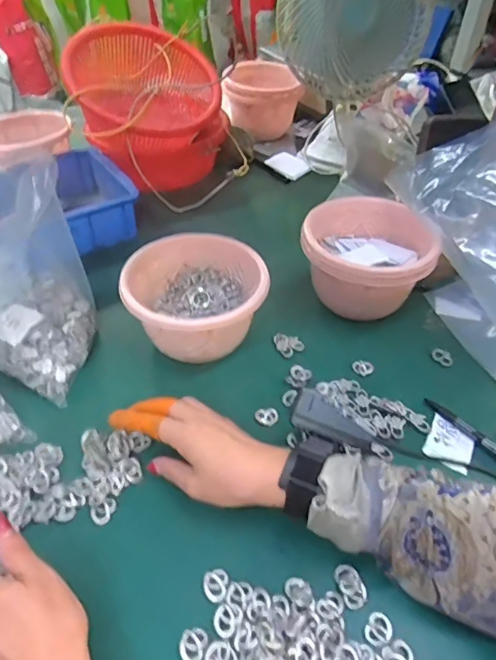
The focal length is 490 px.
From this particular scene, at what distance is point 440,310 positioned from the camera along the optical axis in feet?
2.004

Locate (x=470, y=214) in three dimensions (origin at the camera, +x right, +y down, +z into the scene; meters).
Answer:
(0.235, -0.122, 0.516)

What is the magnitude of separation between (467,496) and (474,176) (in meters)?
0.342

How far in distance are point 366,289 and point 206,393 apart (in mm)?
203

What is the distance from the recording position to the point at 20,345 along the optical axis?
0.502 metres

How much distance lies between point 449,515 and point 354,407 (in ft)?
0.543

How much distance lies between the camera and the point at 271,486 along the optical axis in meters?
0.370

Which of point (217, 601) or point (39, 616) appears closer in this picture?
point (39, 616)

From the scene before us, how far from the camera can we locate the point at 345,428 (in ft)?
1.302

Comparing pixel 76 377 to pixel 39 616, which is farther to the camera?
pixel 76 377

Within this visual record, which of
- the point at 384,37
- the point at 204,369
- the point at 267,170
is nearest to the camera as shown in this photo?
the point at 204,369

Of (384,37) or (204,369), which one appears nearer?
(204,369)

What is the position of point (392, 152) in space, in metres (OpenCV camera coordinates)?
(0.233, -0.287, 0.792)

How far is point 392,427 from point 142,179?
1.706ft

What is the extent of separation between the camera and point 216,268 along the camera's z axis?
0.569 metres

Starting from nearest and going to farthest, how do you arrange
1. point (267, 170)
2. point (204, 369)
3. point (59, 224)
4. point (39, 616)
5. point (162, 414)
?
point (39, 616), point (162, 414), point (59, 224), point (204, 369), point (267, 170)

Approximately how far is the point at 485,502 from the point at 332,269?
26.8 cm

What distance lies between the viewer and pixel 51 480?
42.6 cm

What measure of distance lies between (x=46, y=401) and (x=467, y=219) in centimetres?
47.2

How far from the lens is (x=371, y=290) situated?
0.524m

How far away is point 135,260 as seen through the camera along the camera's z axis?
524 millimetres

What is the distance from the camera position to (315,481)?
36.0 cm

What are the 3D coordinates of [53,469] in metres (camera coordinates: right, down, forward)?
(-0.173, 0.124, 0.436)
